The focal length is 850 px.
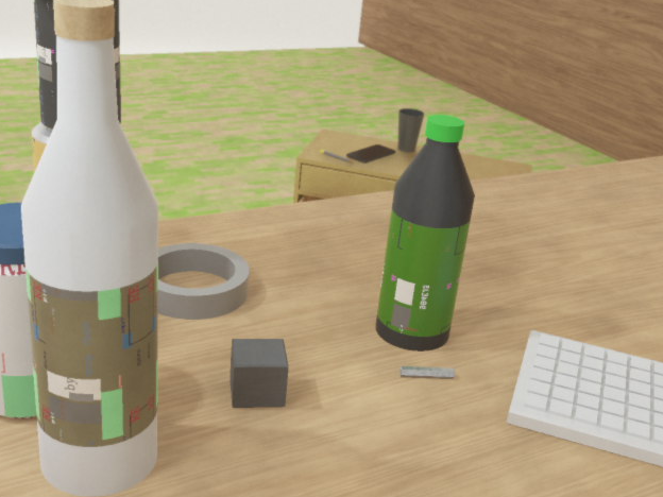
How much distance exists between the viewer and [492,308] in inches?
31.68

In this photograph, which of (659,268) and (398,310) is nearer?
(398,310)

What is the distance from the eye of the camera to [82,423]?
51.1 centimetres

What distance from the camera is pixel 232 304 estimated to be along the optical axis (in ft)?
2.462

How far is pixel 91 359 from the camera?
0.491 metres

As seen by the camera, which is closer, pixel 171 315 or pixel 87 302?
pixel 87 302

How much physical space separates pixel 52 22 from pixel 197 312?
26.3cm

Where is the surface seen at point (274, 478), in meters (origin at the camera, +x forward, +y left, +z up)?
(0.567, 0.038, -0.154)

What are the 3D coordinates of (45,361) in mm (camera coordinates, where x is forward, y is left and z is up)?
(499, 169, -67)

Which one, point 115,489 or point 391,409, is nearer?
point 115,489

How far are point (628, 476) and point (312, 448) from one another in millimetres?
226

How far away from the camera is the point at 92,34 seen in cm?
43.2

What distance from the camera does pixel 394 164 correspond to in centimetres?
240.8

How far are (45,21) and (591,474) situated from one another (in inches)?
21.01

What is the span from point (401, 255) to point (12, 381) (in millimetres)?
311

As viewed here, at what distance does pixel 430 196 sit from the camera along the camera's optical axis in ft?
2.182

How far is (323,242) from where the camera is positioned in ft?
2.947

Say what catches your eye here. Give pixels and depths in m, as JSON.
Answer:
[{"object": "bottle", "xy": [91, 274], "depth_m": 0.467}, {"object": "block", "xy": [258, 373], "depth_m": 0.619}]
